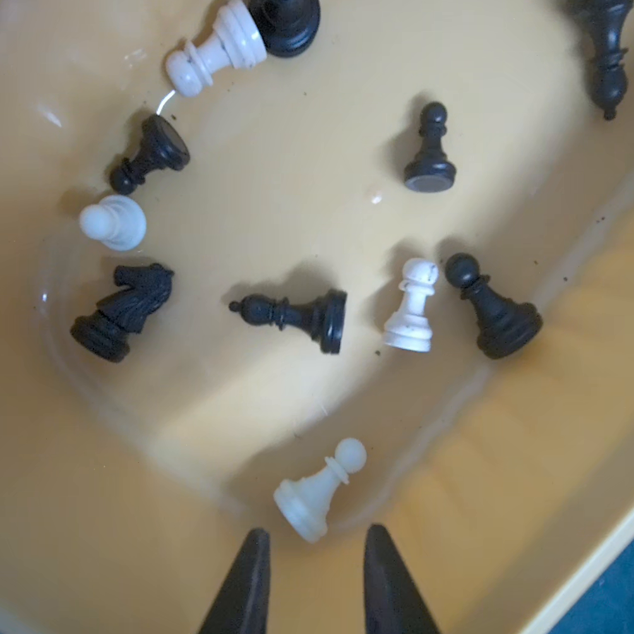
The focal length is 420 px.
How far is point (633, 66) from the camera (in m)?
0.136
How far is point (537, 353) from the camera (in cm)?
13.7
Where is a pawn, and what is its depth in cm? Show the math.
Location: (302, 497)
Edge pixels: (288, 520), (366, 456)
Size in the image = √((366 − 288)² + (520 − 456)²) = 101 px
Actual size ≈ 3.3 cm
Distance from the camera = focal length × actual size ÷ size in the image = 420 × 3.3 ÷ 101 = 13.7 cm
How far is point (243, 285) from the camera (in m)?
0.138
